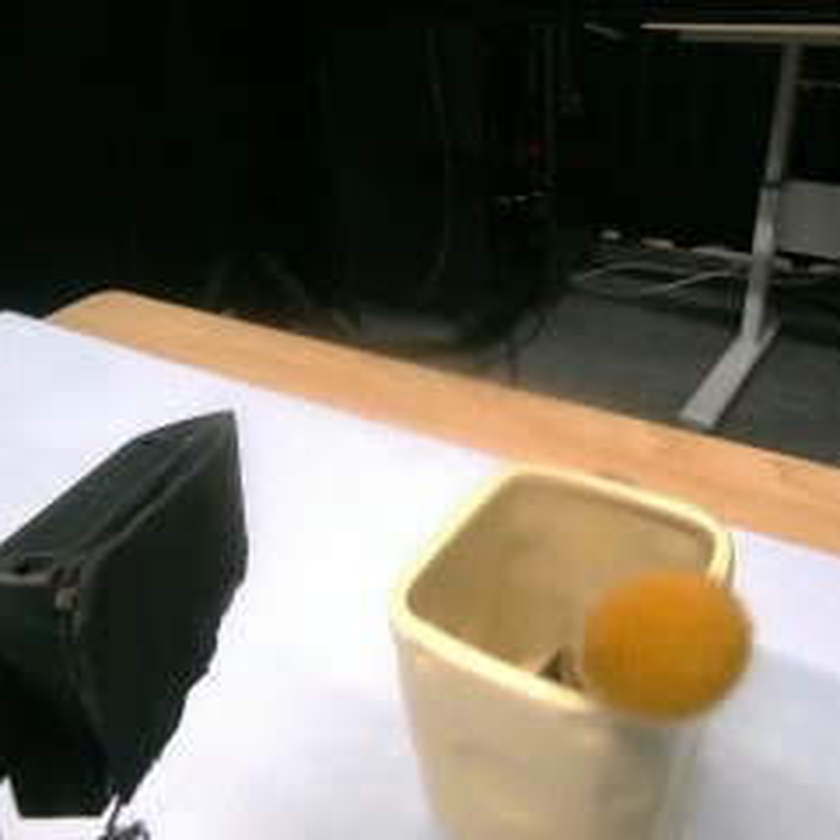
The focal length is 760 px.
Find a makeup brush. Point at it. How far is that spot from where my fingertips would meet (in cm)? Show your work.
Where the fingertips would meet: at (545, 463), depth ≈ 11.2 cm
Makeup brush: at (652, 659), depth ≈ 14.6 cm
Ahead = object depth − fingertip depth = 14.6 − 11.2 = 3.4 cm
Right of the fingertips ≈ 2.3 cm
Down from the fingertips ≈ 4.0 cm
Total distance = √(ahead² + right² + down²) = √(3.4² + 2.3² + 4.0²) = 5.7 cm
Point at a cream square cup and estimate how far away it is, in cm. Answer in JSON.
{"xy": [540, 764], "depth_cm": 20.0}
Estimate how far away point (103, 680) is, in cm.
6.4
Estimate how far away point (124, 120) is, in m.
1.449
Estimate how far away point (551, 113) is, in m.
1.516
